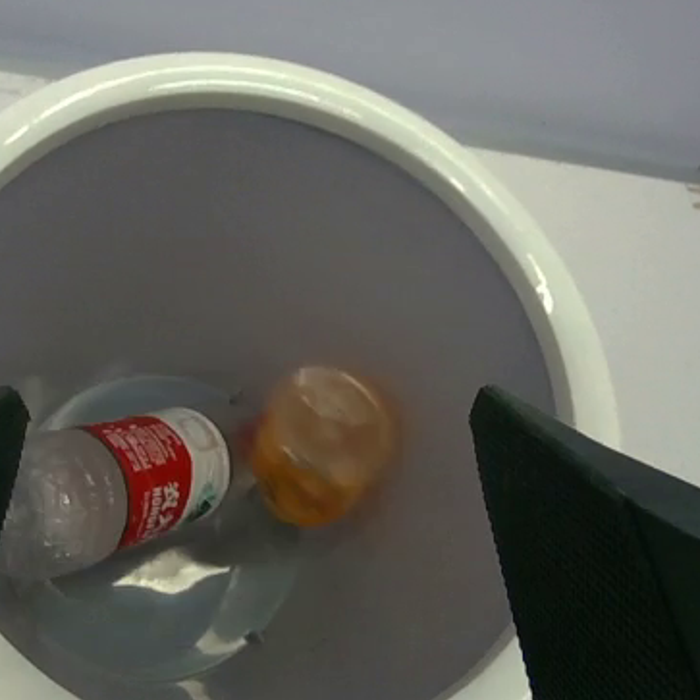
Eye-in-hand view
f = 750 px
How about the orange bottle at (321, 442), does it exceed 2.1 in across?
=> Yes.
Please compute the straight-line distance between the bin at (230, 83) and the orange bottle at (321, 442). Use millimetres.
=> Estimated: 183 mm.
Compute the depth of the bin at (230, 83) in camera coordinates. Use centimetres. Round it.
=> Roughly 29 cm.
